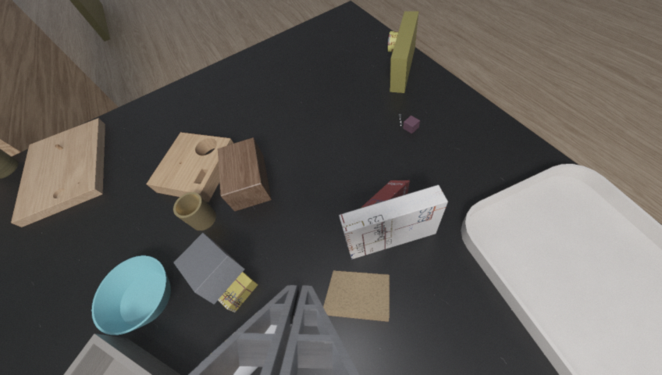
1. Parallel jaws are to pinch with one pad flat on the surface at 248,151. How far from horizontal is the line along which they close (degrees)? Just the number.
90
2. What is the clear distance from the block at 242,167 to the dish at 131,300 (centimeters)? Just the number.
12
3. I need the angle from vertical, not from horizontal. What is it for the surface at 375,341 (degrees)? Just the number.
90
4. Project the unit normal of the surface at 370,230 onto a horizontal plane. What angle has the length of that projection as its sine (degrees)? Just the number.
90
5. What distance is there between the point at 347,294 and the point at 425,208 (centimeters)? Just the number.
14
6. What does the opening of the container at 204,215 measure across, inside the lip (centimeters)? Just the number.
4
